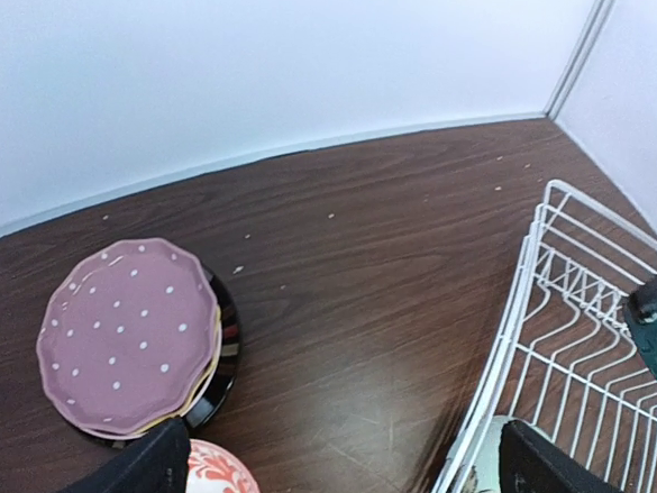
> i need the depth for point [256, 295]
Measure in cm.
41.1
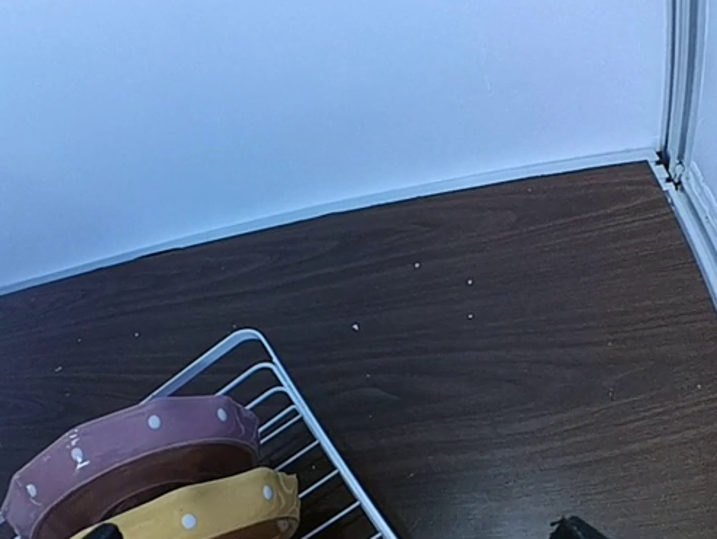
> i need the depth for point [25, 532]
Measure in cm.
21.3
